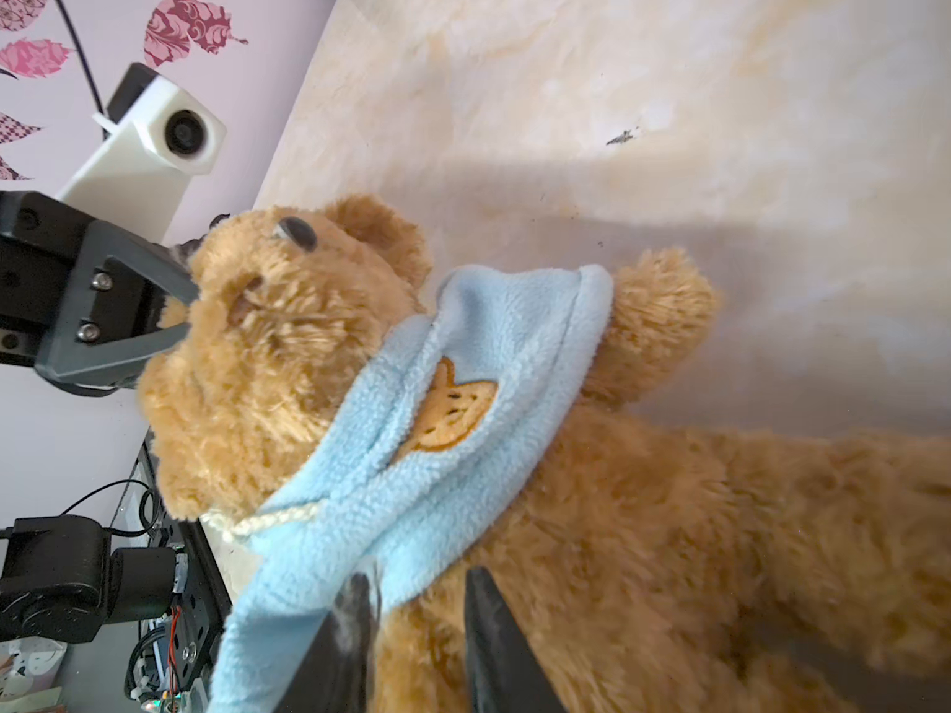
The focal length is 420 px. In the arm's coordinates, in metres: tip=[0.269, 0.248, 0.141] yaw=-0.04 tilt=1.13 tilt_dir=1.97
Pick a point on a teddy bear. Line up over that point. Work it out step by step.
Teddy bear: pixel (697, 533)
Where the gripper would land: (464, 590)
Error right in the image ≈ 0.048 m
Error up in the image ≈ 0.013 m
Image right, in the arm's axes = (cos(yaw), sin(yaw)) = (cos(-0.04), sin(-0.04)) = (0.999, -0.040)
Image up, in the arm's axes = (-sin(yaw), cos(yaw)) = (0.040, 0.999)
Move = error right * image right + error up * image up = 0.048 * (0.999, -0.040) + 0.013 * (0.040, 0.999) = (0.048, 0.011) m
Target = tip + move = (0.269, 0.248) + (0.048, 0.011) = (0.317, 0.259) m
Distance to move = sqrt(0.048^2 + 0.011^2) = 0.049 m
Lined up to begin with (within 0.02 m)? 0.049 >= 0.02, so no
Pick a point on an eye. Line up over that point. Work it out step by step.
Eye: pixel (292, 228)
Where the gripper would land: (464, 590)
Error right in the image ≈ -0.030 m
Error up in the image ≈ 0.103 m
Image right, in the arm's axes = (cos(yaw), sin(yaw)) = (cos(-0.04), sin(-0.04)) = (0.999, -0.040)
Image up, in the arm's axes = (-sin(yaw), cos(yaw)) = (0.040, 0.999)
Move = error right * image right + error up * image up = -0.030 * (0.999, -0.040) + 0.103 * (0.040, 0.999) = (-0.026, 0.104) m
Target = tip + move = (0.269, 0.248) + (-0.026, 0.104) = (0.243, 0.352) m
Distance to move = sqrt((-0.026)^2 + 0.104^2) = 0.107 m
Lined up to begin with (within 0.02 m)? 0.107 >= 0.02, so no
